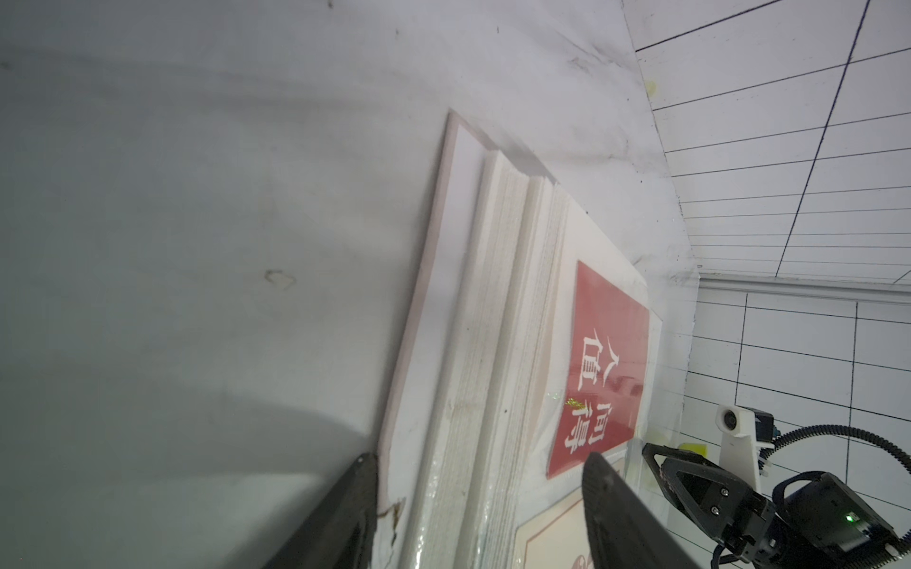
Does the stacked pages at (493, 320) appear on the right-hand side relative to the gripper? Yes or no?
yes
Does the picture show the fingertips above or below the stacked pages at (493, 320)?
below
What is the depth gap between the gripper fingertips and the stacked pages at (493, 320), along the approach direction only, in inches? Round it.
2
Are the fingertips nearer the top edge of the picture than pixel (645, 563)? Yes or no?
yes
